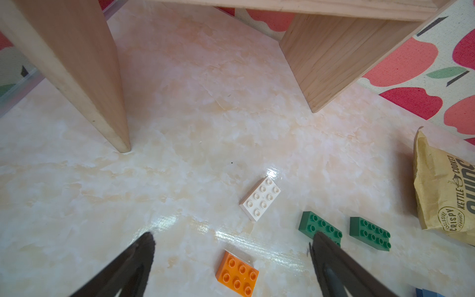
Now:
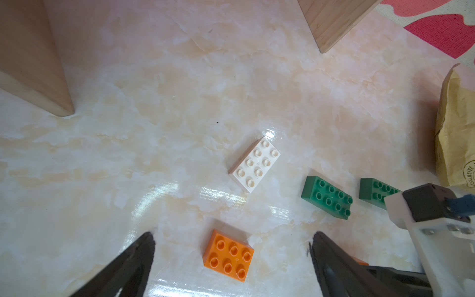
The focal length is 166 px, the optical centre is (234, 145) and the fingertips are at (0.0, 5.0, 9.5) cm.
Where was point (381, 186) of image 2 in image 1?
[367, 224]
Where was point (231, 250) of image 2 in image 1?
[240, 269]
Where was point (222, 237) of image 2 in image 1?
[233, 257]
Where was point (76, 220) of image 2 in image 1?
[122, 232]
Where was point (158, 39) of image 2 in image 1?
[192, 100]
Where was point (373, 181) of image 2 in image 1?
[360, 219]
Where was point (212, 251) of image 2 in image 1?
[225, 268]
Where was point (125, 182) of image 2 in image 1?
[160, 205]
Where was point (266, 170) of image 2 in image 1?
[269, 203]
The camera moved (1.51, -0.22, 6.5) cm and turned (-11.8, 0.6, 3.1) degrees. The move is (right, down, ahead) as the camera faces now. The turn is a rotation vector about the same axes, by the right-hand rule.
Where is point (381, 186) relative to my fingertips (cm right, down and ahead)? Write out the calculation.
In image 1: (367, 224)
Lens distortion: small
Without the rotation = (367, 224) rotated by (11.8, -0.6, -3.1) degrees = (358, 178)
Shift in x = 358 - 381 = -23 px
Pixels from centre = 358 - 234 = 124 px
Depth = (focal length × move right - pixels from centre × move ahead) / shift = (166 × 1.51 - 124 × 6.5) / (-23) = (250.66 - 806) / (-23) = -555.34 / (-23) = 24.1 cm
Right of the camera ≈ 21.4 cm
Down from the camera ≈ 5.5 cm
Offset = (right, down, depth) - fingertips = (21.4, 5.5, 24.1) - (0.0, 5.0, 9.5) = (21.4, 0.5, 14.6) cm
If I closed now, would that point be between the fingertips? no
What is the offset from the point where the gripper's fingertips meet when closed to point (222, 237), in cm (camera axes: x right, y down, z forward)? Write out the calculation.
In image 1: (233, 257)
Lens distortion: small, but non-square pixels can throw off triangulation
Depth ≈ 18.2 cm
Right of the camera ≈ -1.4 cm
Down from the camera ≈ 9.4 cm
Offset = (right, down, depth) - fingertips = (-1.4, 9.4, 18.2) - (0.0, 5.0, 9.5) = (-1.4, 4.4, 8.7) cm
If I closed now, would that point be between the fingertips? no
